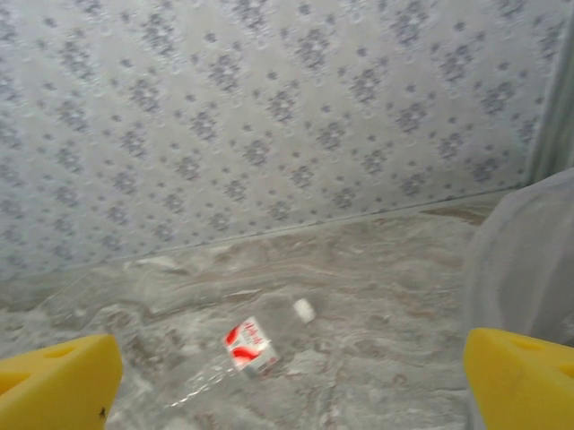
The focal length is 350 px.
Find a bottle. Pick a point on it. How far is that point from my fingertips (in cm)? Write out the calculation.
Where the fingertips would meet: at (292, 347), depth ≈ 9.3 cm
Bottle: at (262, 340), depth ≈ 43.9 cm
Forward = object depth − fingertip depth = 43.9 − 9.3 = 34.6 cm
Right of the fingertips ≈ -3.4 cm
Down from the fingertips ≈ 12.2 cm
Straight-line distance = √(forward² + right² + down²) = √(34.6² + (-3.4)² + 12.2²) = 36.8 cm
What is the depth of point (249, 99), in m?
0.477
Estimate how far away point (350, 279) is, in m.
0.535
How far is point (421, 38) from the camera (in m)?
0.421
